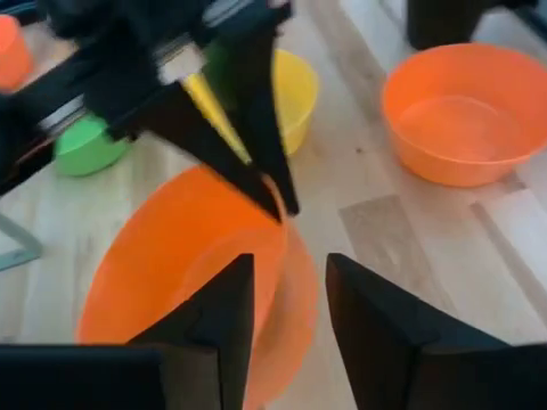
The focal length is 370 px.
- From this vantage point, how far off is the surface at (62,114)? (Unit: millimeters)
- 122 mm.
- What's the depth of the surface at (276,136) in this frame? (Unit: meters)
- 0.161 m.
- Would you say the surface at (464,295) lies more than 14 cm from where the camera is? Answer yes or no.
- Yes.
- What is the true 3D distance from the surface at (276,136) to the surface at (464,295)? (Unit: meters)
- 0.169 m.
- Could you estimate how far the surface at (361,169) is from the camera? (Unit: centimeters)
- 30.4 cm.
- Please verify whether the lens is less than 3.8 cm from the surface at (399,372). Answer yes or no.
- No.
